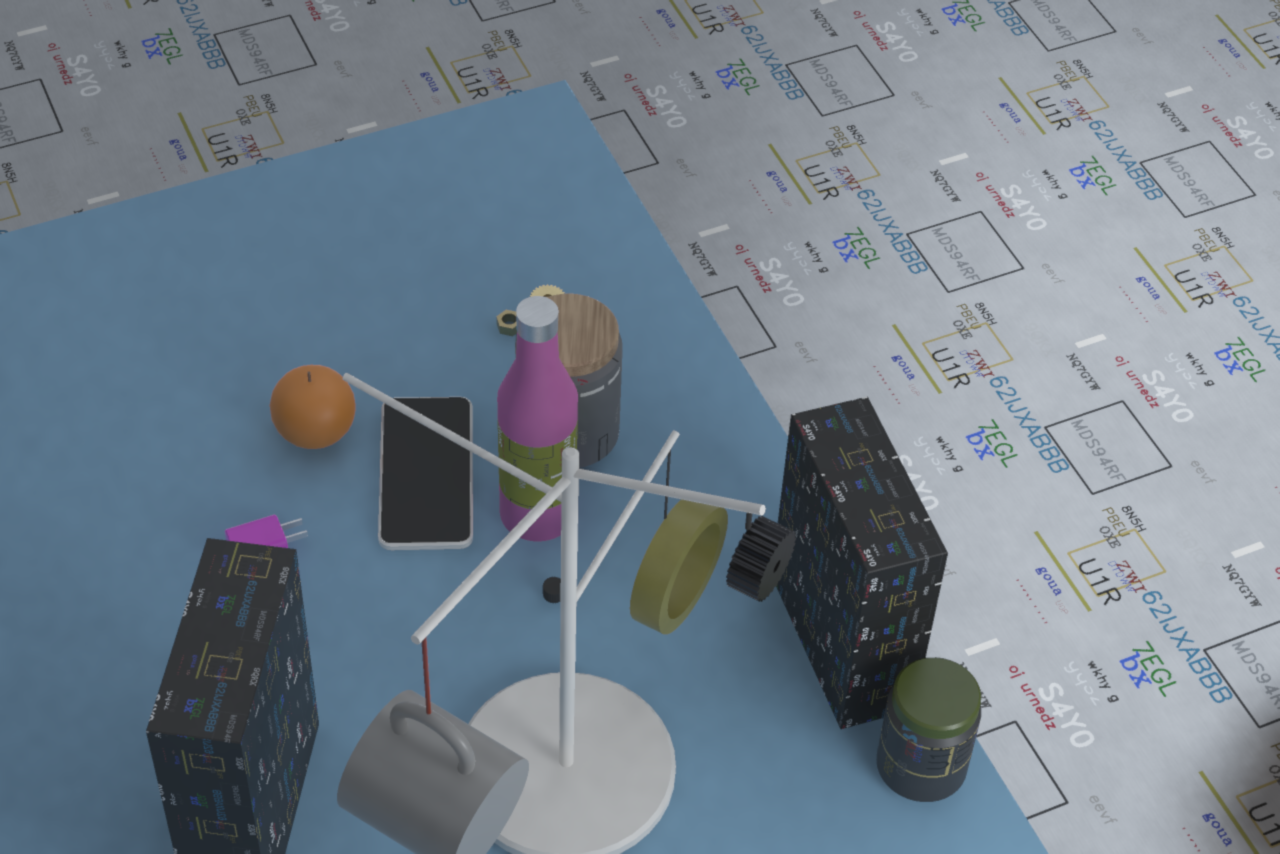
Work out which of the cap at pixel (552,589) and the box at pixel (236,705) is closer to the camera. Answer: the box
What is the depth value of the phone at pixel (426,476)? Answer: 1.89 metres
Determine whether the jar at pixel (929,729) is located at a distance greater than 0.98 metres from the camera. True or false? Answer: true
